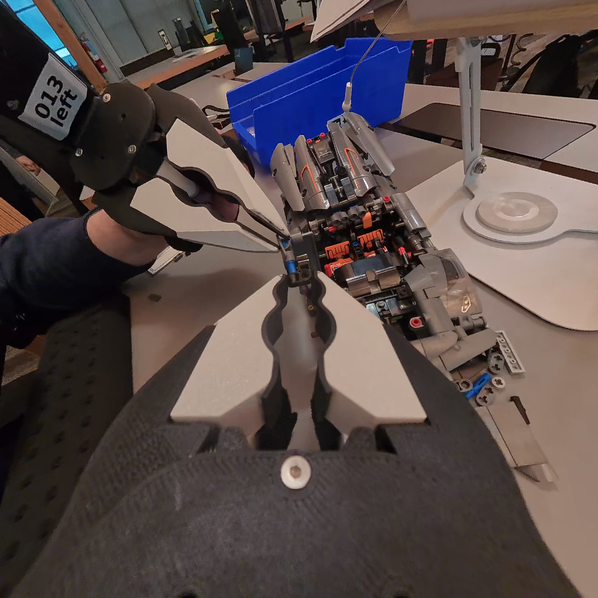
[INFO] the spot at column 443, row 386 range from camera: 7.1 cm.
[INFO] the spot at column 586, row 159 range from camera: 27.9 cm.
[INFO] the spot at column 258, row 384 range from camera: 7.1 cm.
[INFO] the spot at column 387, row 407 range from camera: 6.6 cm.
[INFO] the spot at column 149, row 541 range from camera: 4.1 cm.
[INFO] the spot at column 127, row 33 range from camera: 491.8 cm.
